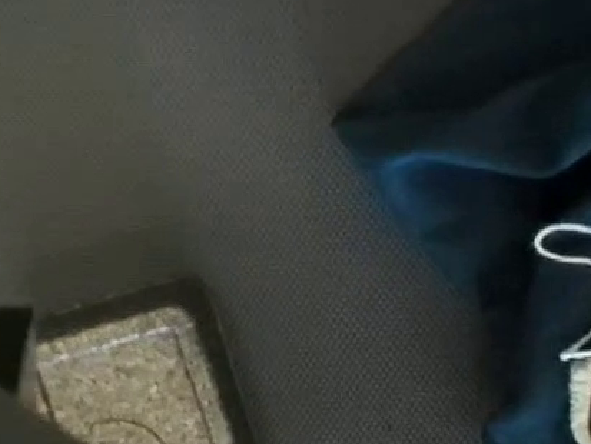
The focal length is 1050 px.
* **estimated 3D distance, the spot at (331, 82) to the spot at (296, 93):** 9 mm.
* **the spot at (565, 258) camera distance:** 257 mm.
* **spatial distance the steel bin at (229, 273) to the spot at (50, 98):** Can't see any steel bin.
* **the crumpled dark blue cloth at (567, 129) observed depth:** 249 mm.
